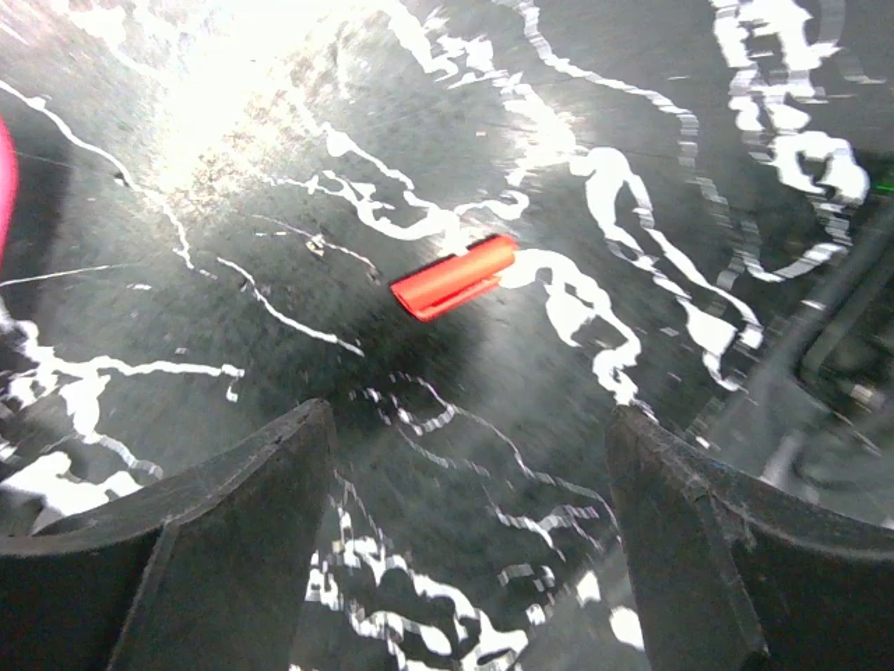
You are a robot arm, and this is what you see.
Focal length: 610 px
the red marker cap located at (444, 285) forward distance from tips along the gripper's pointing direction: 6.2 centimetres.
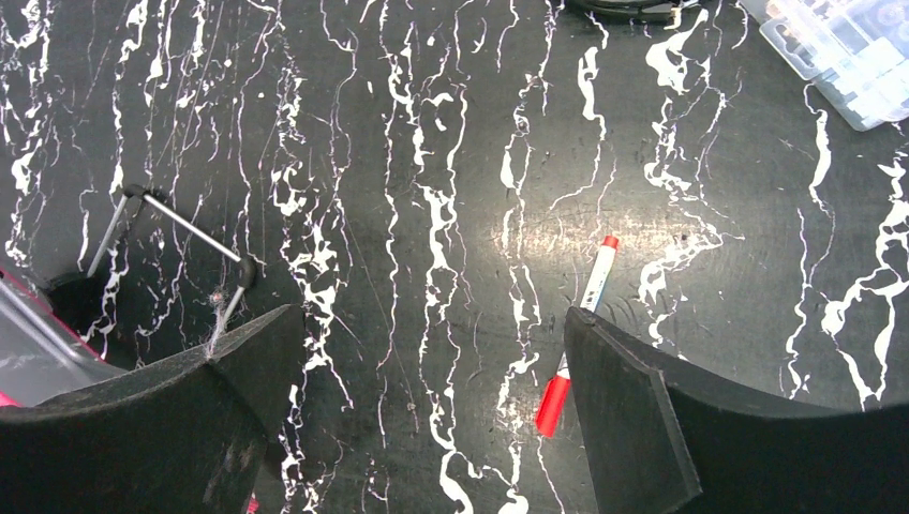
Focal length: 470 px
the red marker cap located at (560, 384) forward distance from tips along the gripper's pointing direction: 5.4 centimetres.
